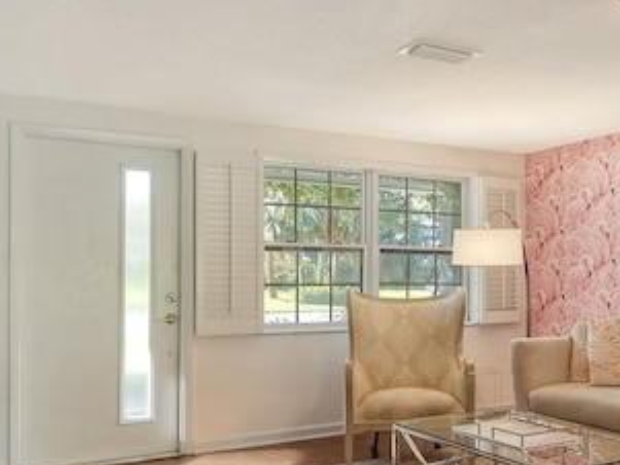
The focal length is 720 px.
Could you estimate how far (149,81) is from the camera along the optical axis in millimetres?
3852

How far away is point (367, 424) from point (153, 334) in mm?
1473

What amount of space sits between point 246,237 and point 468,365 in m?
1.65

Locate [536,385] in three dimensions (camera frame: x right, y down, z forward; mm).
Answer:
(1408, 952, 4275)

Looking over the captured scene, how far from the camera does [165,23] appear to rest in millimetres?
3001

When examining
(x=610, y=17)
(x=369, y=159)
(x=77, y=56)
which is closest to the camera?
(x=610, y=17)

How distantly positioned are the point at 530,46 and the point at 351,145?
209 centimetres

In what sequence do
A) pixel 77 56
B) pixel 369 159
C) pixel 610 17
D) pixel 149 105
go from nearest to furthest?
1. pixel 610 17
2. pixel 77 56
3. pixel 149 105
4. pixel 369 159

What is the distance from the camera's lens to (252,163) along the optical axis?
188 inches

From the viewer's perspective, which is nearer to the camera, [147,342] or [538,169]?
[147,342]

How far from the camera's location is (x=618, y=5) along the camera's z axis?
2672 mm

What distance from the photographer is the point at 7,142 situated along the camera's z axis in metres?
4.18

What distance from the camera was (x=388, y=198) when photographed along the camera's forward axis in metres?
5.34

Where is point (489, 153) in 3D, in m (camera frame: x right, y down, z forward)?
(1.44, -0.63, 5.66)

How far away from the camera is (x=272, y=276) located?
492 cm

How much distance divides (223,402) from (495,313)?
7.44 feet

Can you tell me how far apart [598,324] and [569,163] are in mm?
1526

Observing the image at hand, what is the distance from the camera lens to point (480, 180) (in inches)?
219

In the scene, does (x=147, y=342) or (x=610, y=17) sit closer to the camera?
(x=610, y=17)

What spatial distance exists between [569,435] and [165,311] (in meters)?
2.56

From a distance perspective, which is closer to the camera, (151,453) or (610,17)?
(610,17)

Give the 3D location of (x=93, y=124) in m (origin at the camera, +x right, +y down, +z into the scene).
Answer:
(-1.24, -0.62, 4.38)

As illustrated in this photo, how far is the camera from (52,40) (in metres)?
3.25
